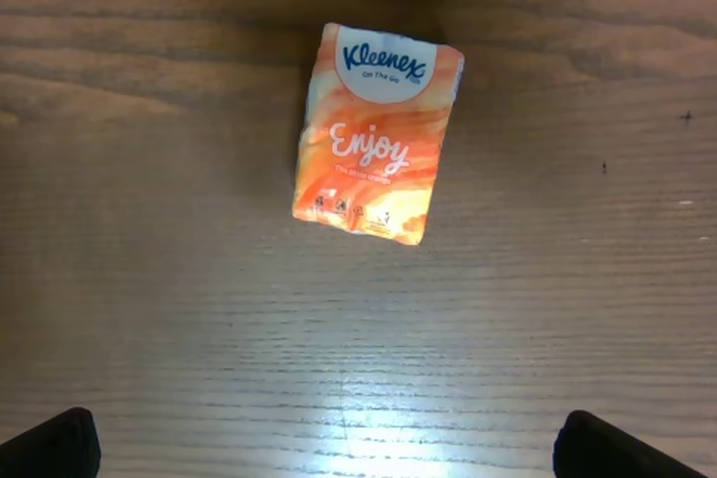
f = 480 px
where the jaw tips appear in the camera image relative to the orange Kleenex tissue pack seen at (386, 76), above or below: below
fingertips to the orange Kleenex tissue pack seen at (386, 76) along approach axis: 11.3 centimetres
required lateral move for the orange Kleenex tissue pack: right
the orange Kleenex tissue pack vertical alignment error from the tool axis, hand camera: 5.8 centimetres up
